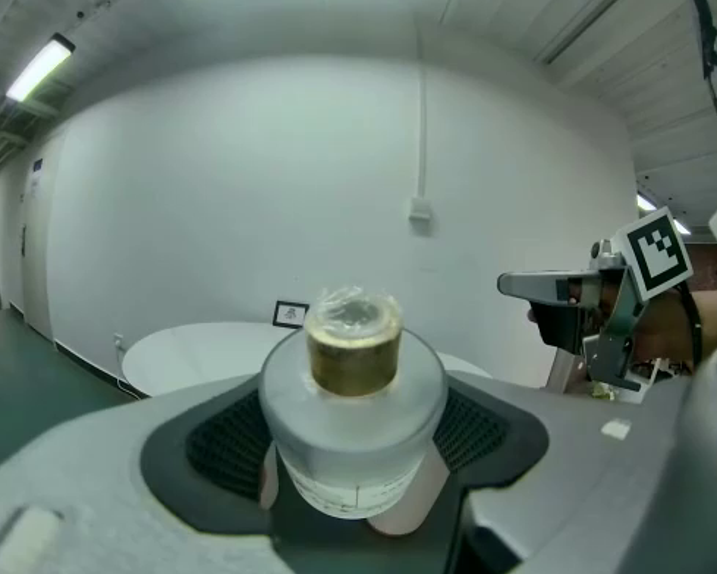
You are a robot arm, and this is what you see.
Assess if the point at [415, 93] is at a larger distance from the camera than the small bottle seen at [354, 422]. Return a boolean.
true
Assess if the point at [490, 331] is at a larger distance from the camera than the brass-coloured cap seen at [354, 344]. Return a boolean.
true
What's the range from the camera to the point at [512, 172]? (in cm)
roughly 91.7 centimetres
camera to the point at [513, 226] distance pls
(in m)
roughly 0.956 metres
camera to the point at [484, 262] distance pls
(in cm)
roughly 97.4 centimetres
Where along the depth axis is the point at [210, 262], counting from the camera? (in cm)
roughly 93.9 centimetres
